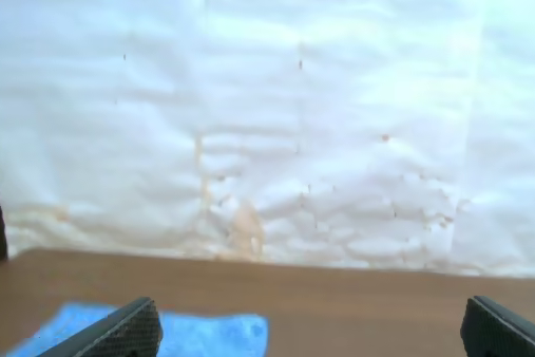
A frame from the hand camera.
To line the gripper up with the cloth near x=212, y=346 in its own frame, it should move 0.128m to the left and 0.292m down.
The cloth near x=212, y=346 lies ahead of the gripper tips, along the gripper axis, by 0.217m.
